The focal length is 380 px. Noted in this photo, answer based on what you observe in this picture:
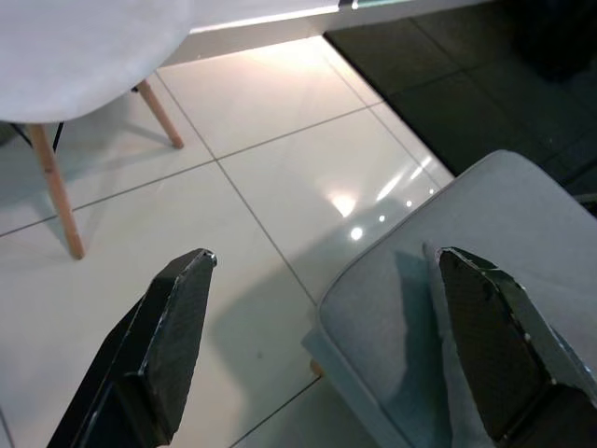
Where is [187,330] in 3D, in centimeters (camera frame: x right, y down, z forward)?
(-2.6, 2.5, 8.9)

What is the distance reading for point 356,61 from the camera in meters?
1.310

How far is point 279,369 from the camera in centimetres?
78.3

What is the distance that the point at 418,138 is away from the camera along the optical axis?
122.2cm

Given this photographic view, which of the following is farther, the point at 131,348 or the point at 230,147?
the point at 230,147

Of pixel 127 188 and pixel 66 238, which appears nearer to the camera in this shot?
pixel 66 238

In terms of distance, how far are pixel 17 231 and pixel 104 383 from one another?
879 millimetres

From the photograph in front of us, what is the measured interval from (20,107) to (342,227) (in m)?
0.698

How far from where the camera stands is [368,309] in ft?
1.534

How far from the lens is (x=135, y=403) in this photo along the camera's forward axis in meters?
0.068

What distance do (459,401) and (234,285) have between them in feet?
1.815

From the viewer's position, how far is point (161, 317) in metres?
0.075

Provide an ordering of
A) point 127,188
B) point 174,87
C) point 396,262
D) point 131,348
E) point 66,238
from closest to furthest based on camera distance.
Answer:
point 131,348, point 396,262, point 66,238, point 127,188, point 174,87

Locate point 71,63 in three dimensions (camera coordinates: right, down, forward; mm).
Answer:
(-303, -210, 506)

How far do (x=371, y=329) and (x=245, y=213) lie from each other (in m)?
0.533

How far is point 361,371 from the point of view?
1.460ft

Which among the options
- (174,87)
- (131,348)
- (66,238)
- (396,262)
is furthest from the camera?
(174,87)

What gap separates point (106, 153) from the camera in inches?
35.18

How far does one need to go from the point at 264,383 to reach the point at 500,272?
75.1 centimetres

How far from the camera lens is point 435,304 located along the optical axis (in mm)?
445

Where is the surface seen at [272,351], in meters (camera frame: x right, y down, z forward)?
(-0.057, 0.267, 0.795)

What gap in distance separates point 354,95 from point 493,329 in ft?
4.104

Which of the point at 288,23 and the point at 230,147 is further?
the point at 288,23
